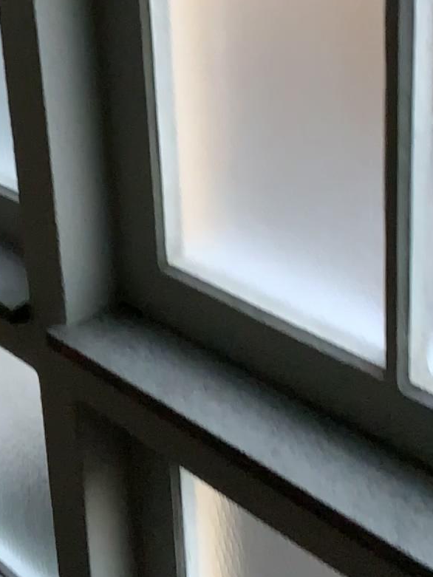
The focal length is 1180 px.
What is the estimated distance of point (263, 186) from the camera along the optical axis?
2182 mm

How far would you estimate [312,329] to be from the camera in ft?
7.28

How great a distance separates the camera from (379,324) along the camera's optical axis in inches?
81.4

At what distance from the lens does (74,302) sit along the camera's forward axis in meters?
2.49

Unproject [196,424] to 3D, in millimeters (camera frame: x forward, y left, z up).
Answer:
(2195, 37, -243)

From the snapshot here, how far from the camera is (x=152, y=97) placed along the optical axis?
230 cm

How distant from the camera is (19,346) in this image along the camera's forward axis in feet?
8.86

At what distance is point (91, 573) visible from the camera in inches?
114

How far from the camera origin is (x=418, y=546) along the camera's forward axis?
6.29ft

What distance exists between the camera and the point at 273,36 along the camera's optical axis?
2001 millimetres

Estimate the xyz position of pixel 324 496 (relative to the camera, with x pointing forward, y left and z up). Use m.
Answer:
(2.02, -0.18, -0.34)
